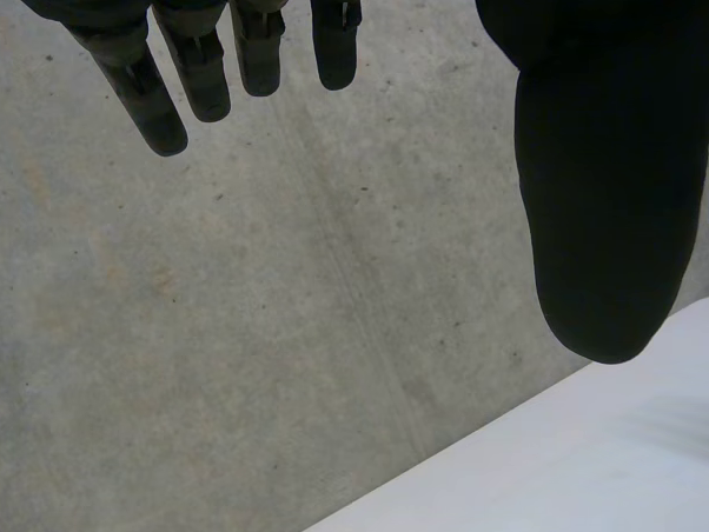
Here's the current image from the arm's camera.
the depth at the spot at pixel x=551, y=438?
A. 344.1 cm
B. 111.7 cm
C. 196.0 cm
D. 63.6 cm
D.
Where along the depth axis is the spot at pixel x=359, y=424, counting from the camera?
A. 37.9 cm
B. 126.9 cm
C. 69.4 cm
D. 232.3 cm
C.
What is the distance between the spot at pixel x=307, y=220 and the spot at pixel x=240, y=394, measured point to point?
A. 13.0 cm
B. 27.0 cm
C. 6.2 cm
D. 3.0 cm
B.
